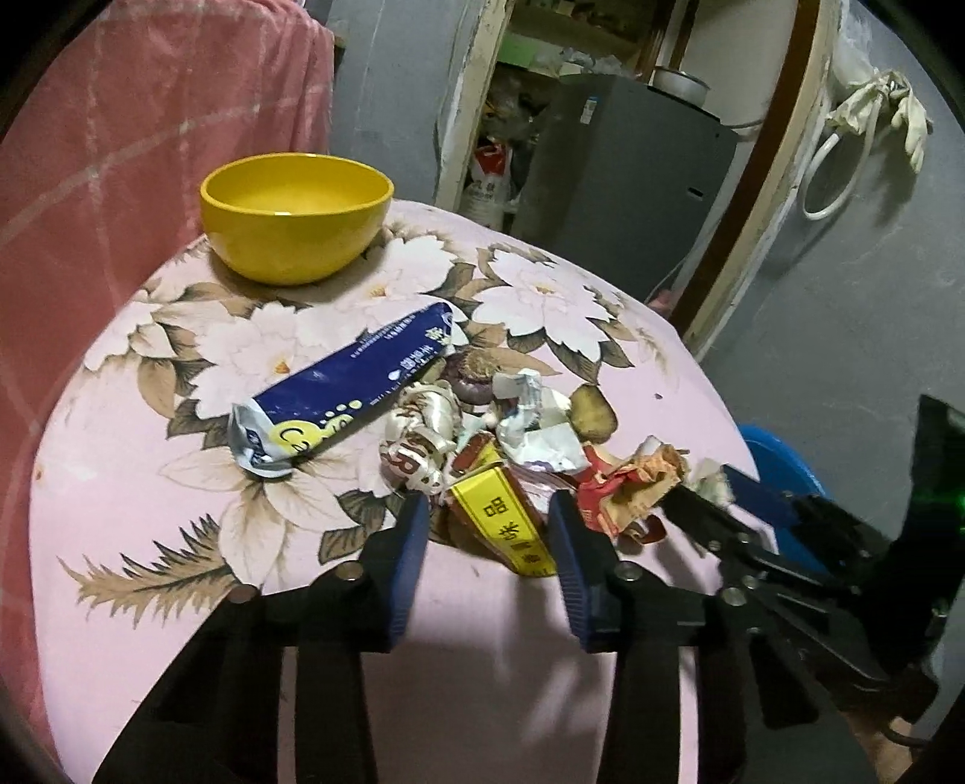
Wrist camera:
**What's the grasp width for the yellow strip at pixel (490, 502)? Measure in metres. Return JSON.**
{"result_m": 0.016}

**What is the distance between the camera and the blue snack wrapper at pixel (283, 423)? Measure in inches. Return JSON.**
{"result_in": 5.4}

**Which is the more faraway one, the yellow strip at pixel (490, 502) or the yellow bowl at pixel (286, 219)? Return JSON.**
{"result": "yellow bowl"}

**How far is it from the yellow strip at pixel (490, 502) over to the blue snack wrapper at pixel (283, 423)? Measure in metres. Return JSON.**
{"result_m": 0.091}

